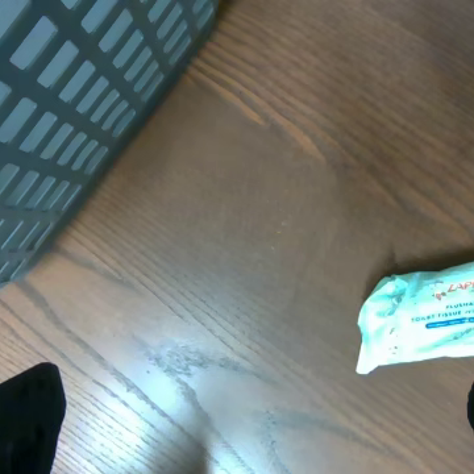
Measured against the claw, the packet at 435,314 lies right.
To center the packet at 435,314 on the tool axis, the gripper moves 131 millimeters to the right and 123 millimeters down.
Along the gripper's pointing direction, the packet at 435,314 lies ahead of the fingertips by 196 millimeters.
